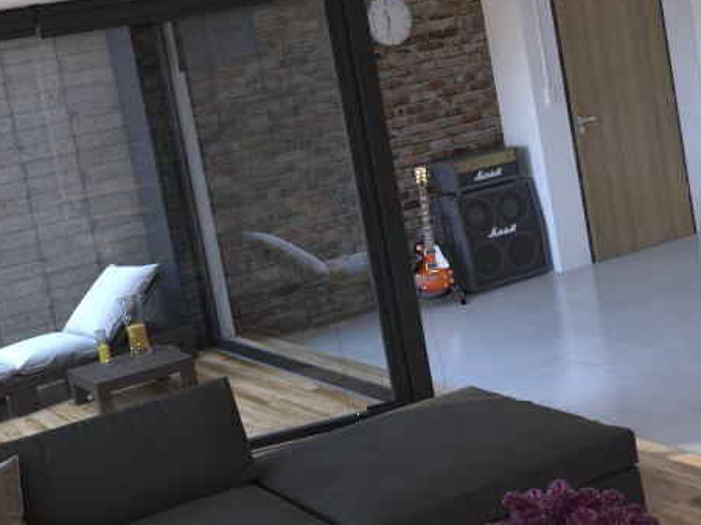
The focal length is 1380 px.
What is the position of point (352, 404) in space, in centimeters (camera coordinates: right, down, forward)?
(1, 64, 631)

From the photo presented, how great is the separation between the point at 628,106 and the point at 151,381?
16.8ft

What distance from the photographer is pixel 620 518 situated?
119 inches

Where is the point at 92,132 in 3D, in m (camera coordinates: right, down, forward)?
(-1.10, -0.56, 5.94)

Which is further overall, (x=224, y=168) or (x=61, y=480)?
(x=224, y=168)

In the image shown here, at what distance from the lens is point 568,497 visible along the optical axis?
308cm

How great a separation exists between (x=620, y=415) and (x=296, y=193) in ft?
5.93

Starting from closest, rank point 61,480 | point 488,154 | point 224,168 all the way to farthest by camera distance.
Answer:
point 61,480 → point 224,168 → point 488,154

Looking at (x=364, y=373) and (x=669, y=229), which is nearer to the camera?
(x=364, y=373)

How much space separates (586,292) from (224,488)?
16.3 feet

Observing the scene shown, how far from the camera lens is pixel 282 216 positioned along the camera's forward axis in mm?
6137

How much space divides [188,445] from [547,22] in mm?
5988

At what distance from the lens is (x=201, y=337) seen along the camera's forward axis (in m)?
6.14

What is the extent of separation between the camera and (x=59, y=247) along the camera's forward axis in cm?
598

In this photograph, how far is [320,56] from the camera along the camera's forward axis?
608cm

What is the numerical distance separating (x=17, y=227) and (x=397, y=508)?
2588mm

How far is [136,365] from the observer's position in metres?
6.11

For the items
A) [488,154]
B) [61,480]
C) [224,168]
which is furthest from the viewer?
[488,154]

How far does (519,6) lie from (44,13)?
16.0 ft

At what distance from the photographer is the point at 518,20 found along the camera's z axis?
958 centimetres

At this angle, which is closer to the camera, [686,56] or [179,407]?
[179,407]

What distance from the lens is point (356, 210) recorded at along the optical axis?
6.19 metres

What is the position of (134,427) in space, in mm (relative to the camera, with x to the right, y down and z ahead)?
(-678, 519, 4418)
